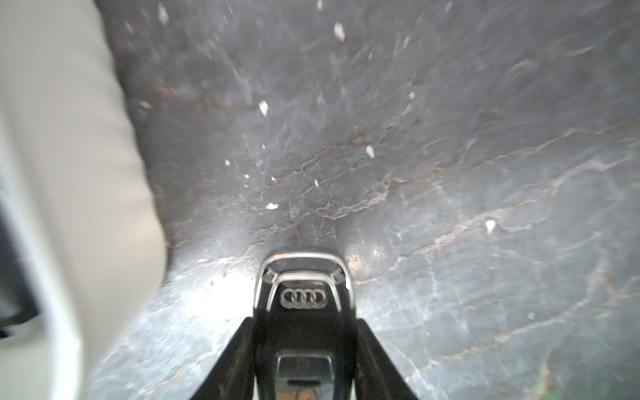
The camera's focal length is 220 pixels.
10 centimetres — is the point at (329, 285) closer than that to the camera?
Yes.
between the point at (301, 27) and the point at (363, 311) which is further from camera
The point at (363, 311).
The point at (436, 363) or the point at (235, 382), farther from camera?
The point at (436, 363).
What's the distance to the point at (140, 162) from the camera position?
Approx. 11 centimetres.
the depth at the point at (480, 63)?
Approx. 11 centimetres.
